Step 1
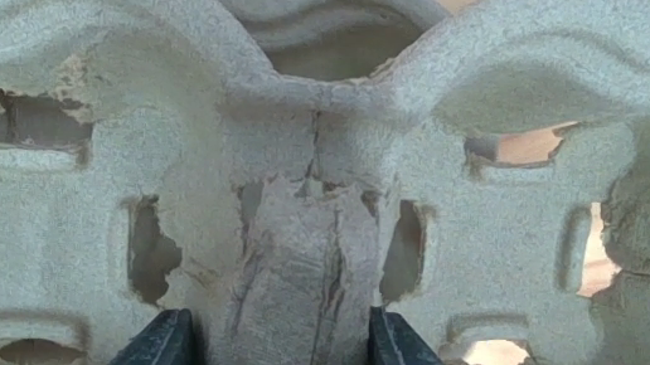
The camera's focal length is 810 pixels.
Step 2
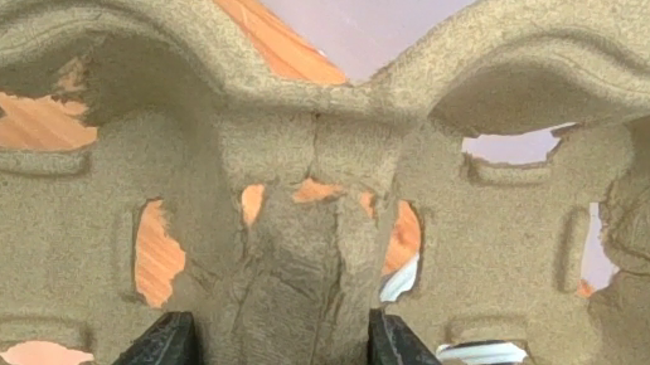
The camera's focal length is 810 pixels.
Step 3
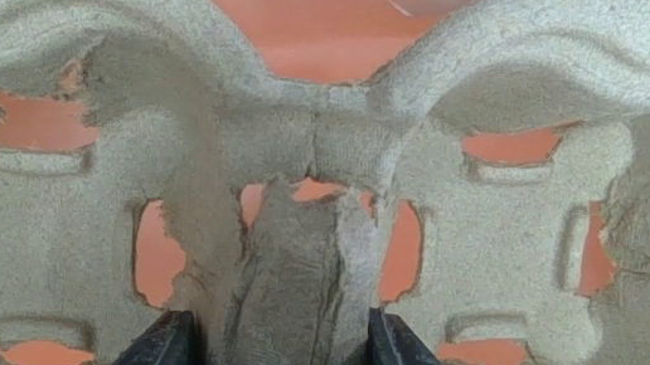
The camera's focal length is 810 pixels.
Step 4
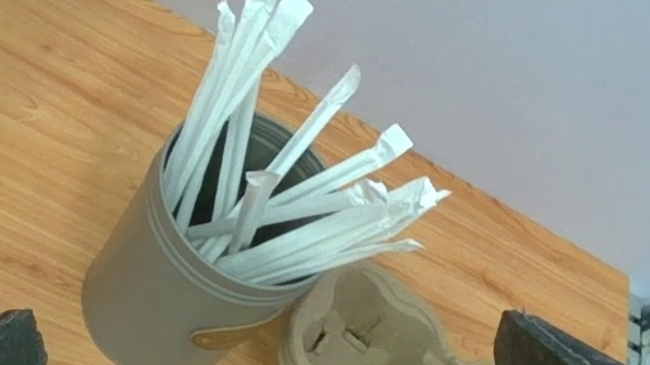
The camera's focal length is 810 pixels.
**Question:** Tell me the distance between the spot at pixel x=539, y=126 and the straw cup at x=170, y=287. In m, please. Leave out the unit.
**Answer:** 0.368

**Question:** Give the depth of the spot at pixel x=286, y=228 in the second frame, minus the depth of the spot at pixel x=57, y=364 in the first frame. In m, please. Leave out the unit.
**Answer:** -0.047

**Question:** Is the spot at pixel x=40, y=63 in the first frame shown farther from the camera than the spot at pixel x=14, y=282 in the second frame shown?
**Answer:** No.

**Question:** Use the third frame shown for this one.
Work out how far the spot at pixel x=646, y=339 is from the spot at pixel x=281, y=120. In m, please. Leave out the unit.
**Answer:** 0.101

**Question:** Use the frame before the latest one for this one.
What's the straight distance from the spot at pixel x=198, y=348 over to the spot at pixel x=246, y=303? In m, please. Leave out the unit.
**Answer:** 0.017

